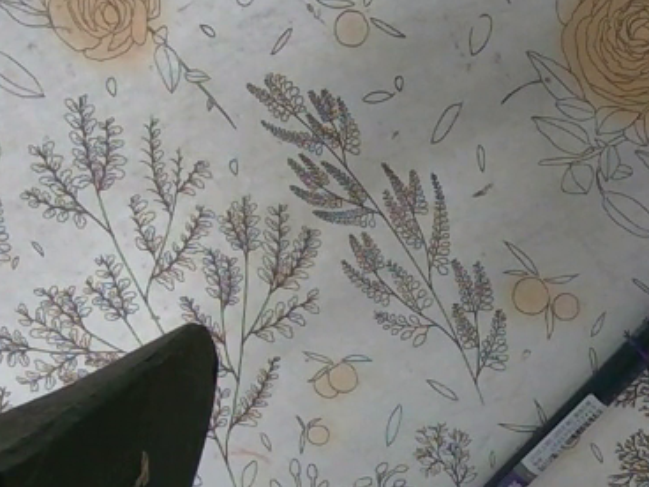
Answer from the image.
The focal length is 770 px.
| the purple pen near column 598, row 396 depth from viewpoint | 8.3 in. |
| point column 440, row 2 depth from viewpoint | 7.7 in. |
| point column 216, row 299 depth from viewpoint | 8.8 in. |
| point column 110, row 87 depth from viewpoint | 8.3 in. |
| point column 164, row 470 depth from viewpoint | 5.0 in. |
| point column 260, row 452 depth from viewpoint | 9.3 in. |
